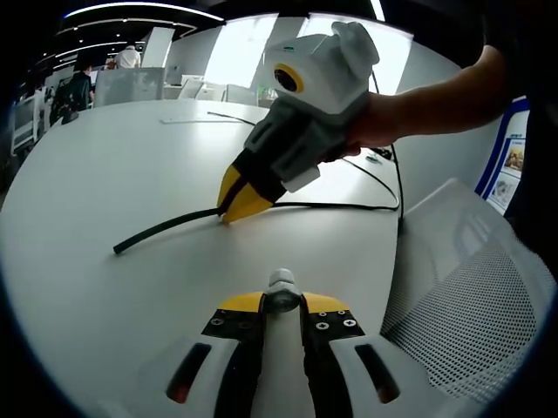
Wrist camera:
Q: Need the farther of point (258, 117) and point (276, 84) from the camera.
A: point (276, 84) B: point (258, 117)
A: B
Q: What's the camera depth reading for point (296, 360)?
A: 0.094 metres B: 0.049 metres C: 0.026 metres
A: A
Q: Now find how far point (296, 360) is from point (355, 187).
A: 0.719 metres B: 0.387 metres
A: B
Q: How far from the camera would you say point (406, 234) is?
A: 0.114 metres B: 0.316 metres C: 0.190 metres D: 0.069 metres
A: B
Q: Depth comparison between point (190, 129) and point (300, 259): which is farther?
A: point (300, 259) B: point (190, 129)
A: B
